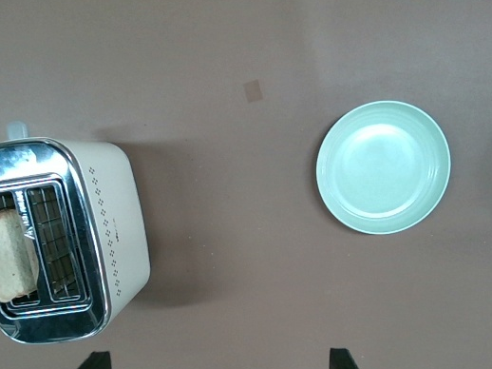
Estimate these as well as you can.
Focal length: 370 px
The estimated width of the pale green plate is 8 inches.
In this photo, of the toaster and the pale green plate, the one closer to the camera is the toaster.
